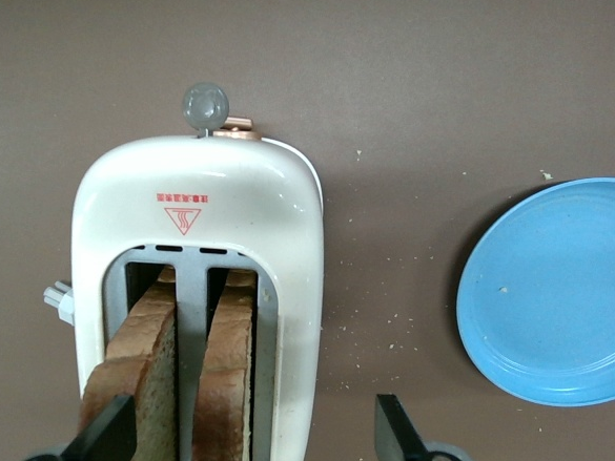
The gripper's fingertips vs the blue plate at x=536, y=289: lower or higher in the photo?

lower

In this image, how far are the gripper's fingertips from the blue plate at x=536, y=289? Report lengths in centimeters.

approx. 29.4 cm

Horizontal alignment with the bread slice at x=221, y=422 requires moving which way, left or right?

left

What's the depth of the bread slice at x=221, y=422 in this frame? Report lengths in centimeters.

approx. 14.7 cm

